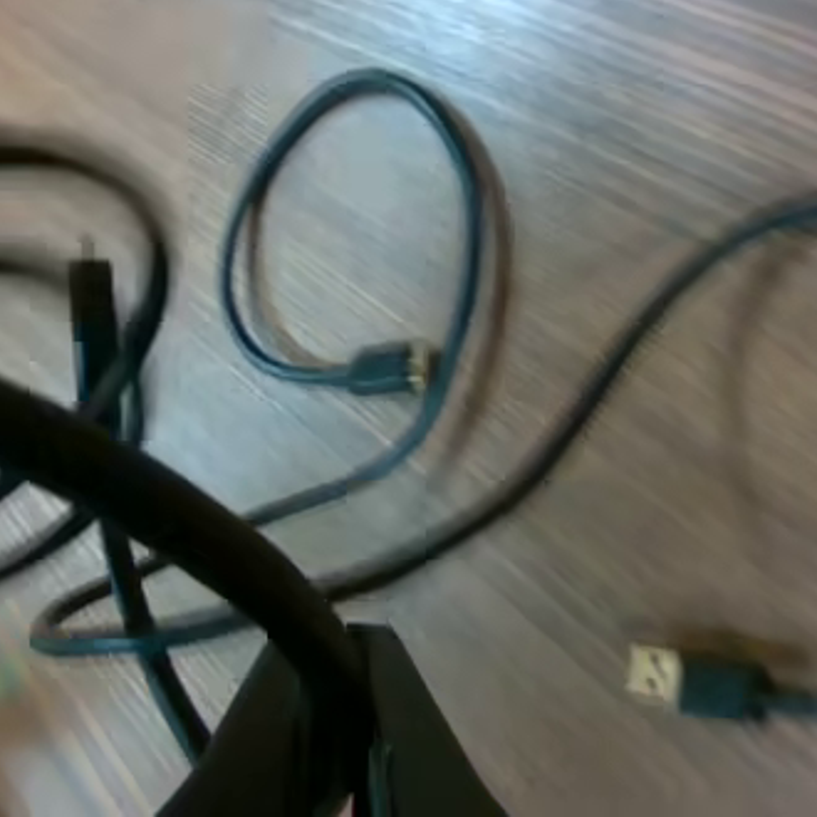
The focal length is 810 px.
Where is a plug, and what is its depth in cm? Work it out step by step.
Location: (701, 684)
Endpoints: (695, 713), (704, 654)
Apparent size = sqrt((704 - 695)^2 + (713 - 654)^2) = 60 px
True size ≈ 1.6 cm
Distance = focal length * true size / apparent size = 810 * 1.6 / 60 = 21.6 cm
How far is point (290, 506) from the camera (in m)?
0.289
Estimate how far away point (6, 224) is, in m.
0.384
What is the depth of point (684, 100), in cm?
19.7
